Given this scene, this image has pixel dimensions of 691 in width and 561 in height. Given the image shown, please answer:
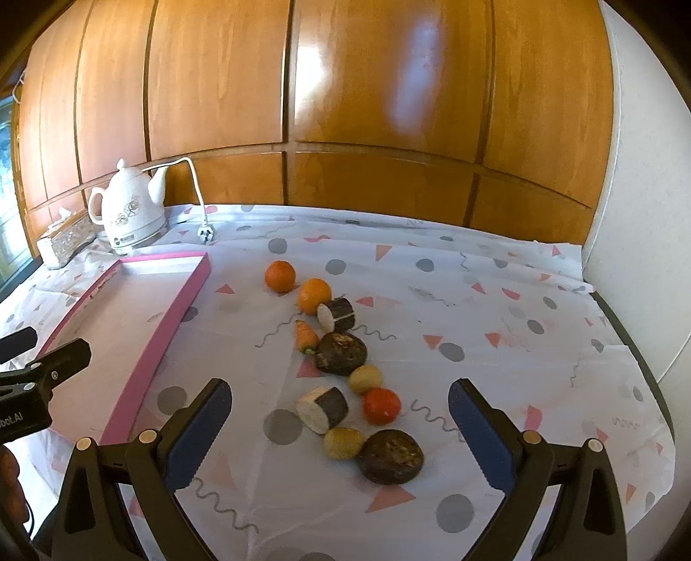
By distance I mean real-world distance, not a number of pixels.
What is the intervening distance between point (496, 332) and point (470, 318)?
3.9 centimetres

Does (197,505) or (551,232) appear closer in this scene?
(197,505)

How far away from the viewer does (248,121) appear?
1.374 feet

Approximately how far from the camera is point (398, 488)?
148 mm

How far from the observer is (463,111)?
1.198ft

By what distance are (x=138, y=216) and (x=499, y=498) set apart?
0.658m

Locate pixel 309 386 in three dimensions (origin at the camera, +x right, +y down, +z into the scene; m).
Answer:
(-0.025, 0.074, 0.219)

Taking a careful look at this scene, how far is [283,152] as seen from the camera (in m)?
0.463

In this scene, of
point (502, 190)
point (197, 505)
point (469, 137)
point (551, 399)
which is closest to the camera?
point (197, 505)

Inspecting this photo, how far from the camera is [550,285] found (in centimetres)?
37.7

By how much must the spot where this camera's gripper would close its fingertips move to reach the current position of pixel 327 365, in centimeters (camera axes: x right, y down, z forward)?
(-1.2, 1.9, 9.6)

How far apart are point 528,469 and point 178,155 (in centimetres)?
70.8

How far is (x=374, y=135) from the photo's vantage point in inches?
16.67

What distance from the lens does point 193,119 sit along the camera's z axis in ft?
1.345

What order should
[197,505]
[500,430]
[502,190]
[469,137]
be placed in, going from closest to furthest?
1. [500,430]
2. [197,505]
3. [469,137]
4. [502,190]

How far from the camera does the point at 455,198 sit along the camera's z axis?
47.5cm

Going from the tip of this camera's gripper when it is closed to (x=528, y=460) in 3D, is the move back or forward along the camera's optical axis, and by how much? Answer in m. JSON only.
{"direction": "back", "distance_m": 0.078}

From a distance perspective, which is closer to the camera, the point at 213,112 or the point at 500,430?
the point at 500,430

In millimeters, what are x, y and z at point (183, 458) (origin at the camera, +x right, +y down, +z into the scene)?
(-49, 49, 62)

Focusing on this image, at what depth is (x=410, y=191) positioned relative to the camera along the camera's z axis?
1.583 ft

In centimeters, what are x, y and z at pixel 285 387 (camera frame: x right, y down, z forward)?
(-4.6, 7.4, 21.6)

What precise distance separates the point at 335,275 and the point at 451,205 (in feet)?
1.020

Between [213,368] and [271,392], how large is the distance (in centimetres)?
6.3

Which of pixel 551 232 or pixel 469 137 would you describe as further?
pixel 551 232

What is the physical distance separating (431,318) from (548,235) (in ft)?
1.503

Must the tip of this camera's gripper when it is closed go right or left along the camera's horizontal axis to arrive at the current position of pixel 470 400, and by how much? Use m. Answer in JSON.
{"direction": "right", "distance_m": 0.048}

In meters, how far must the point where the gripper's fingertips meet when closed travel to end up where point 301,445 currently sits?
0.087
